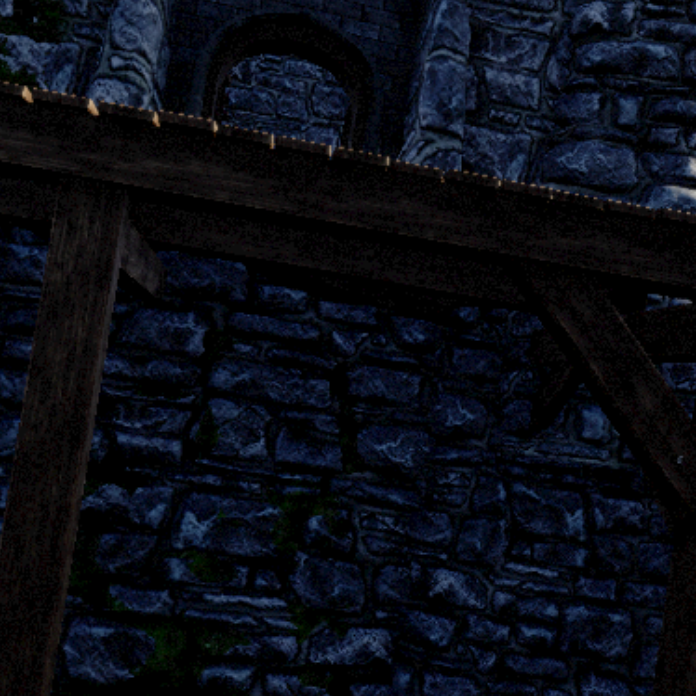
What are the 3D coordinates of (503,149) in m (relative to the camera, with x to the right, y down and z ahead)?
(1.62, -2.08, 6.57)

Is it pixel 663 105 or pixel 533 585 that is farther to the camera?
pixel 663 105

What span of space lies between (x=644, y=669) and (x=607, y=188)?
184 inches

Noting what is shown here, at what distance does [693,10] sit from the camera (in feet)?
22.2

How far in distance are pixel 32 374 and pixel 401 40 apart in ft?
20.4

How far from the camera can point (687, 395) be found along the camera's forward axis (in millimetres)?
5868

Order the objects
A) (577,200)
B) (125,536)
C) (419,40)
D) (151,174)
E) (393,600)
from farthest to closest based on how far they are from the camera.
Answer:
(419,40)
(393,600)
(125,536)
(577,200)
(151,174)

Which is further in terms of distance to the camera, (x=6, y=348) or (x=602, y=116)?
(x=602, y=116)

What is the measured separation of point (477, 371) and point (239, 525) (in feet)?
9.02

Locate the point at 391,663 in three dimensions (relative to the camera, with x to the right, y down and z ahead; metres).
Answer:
(0.39, 2.90, 5.35)

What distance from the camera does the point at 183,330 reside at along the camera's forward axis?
548 cm

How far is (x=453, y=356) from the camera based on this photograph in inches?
239

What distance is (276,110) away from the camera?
14.3 m

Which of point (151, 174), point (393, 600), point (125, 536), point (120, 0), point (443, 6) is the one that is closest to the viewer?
point (151, 174)

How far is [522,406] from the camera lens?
588cm

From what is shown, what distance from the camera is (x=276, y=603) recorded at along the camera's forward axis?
17.0ft

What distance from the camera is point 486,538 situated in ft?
18.5

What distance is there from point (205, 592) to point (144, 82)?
16.2 ft

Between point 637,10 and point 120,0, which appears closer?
point 120,0

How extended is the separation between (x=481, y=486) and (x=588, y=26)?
496 cm

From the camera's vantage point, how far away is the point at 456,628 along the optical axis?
545cm

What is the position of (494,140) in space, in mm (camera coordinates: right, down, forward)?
(1519, -2175, 6558)

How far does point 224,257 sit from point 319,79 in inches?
448
